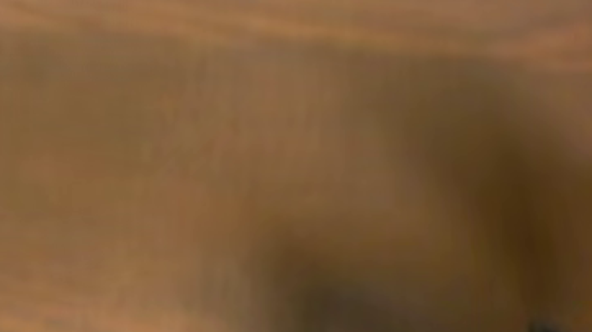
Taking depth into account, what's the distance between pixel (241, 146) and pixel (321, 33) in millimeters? 83 mm
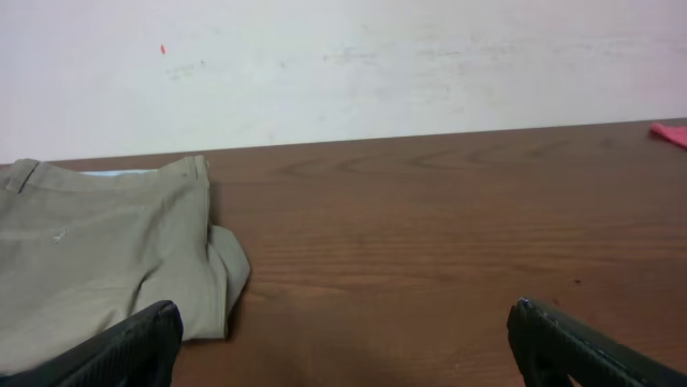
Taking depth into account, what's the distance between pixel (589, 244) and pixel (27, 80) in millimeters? 775 mm
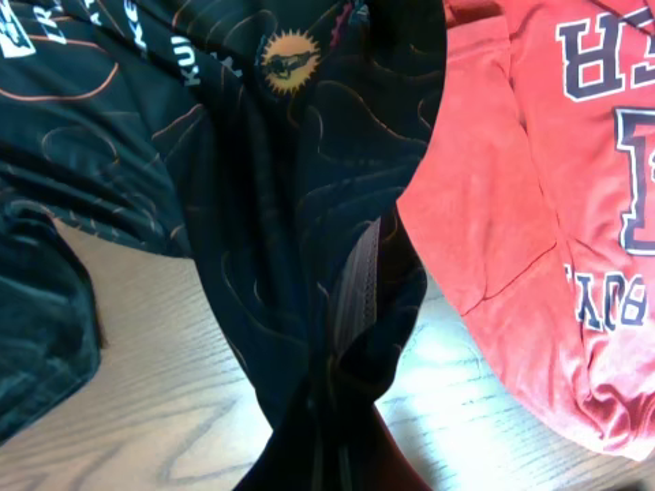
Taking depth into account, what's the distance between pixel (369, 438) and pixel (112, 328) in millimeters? 328 mm
